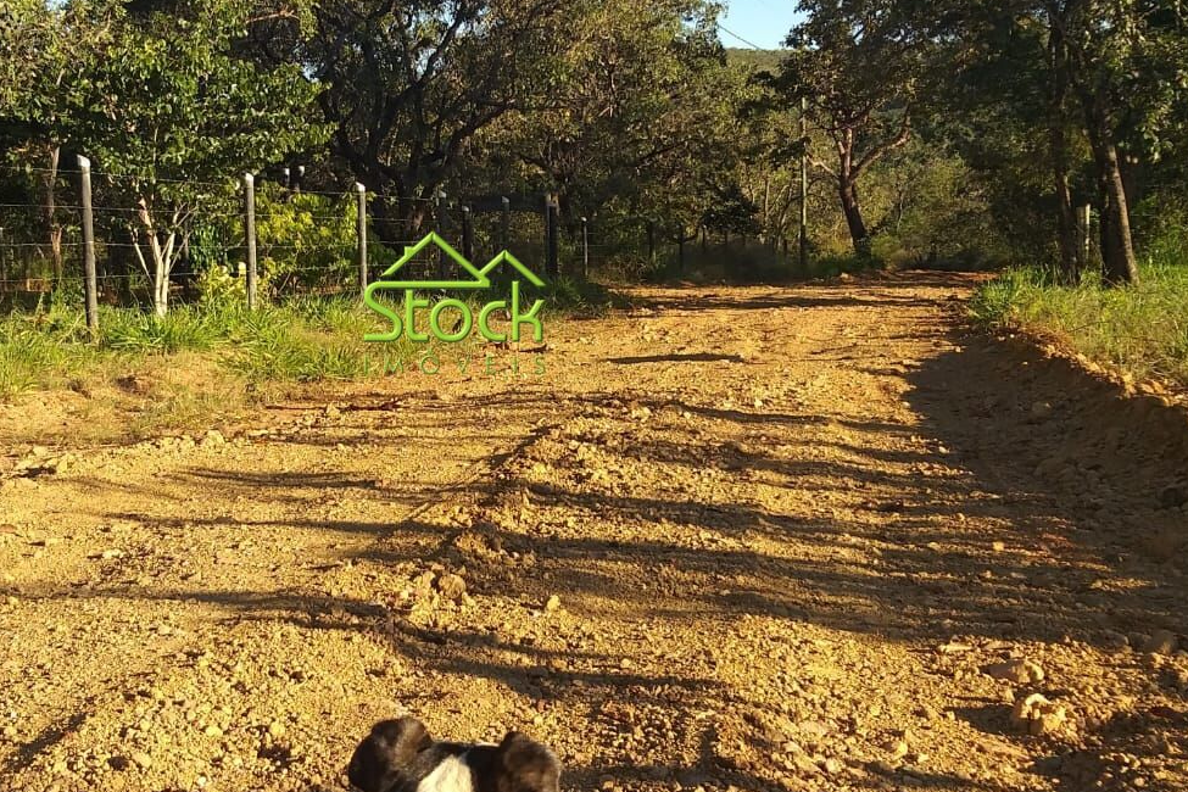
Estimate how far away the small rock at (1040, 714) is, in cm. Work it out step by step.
Edge pixels: (1012, 718), (1076, 718)
Physical size ≈ 18.5 cm
Size in pixels = 1076 - 1012 = 64 px
Focal length ≈ 1100 px
Depth = focal length * physical size / size in pixels = 1100 * 18.5 / 64 = 318.0 cm
